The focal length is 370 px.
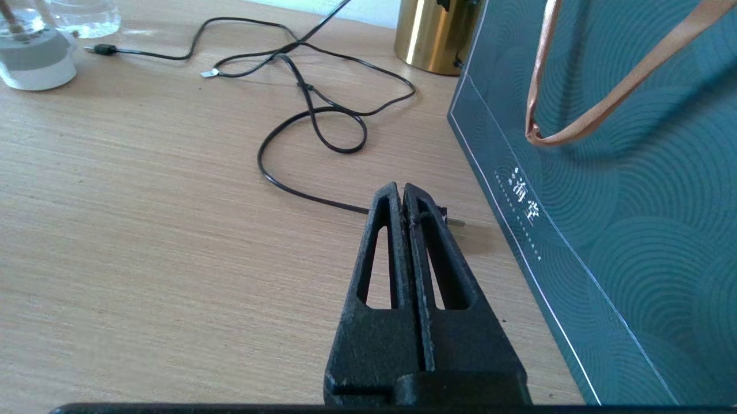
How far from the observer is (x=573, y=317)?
23.5 centimetres

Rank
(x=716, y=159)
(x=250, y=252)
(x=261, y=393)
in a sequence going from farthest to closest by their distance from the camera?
(x=250, y=252), (x=261, y=393), (x=716, y=159)

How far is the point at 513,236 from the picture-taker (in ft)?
0.97

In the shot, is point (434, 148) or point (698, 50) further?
point (434, 148)

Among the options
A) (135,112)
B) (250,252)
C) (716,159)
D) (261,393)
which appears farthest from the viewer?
(135,112)

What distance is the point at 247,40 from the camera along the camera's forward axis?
0.49 meters

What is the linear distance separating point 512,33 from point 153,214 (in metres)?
0.30

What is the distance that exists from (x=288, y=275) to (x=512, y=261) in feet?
0.56

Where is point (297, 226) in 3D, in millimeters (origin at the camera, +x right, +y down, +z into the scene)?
(-55, 14, 287)

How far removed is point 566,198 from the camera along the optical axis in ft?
0.78

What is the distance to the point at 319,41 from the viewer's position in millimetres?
509

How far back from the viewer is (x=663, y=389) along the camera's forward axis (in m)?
0.18

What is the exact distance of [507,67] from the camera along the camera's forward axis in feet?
0.95

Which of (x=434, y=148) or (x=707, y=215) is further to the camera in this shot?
(x=434, y=148)

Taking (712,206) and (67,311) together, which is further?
(67,311)

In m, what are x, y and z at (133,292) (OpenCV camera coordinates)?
(-0.150, 0.053, 0.235)

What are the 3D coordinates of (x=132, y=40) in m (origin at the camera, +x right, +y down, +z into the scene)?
(-0.294, -0.209, 0.457)

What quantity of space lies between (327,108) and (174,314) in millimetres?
251

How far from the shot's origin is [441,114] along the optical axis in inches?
16.40

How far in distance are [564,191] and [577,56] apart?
0.08m

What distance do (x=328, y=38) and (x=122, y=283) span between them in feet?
1.35

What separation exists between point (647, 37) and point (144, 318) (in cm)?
31.1

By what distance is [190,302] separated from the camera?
23.5cm
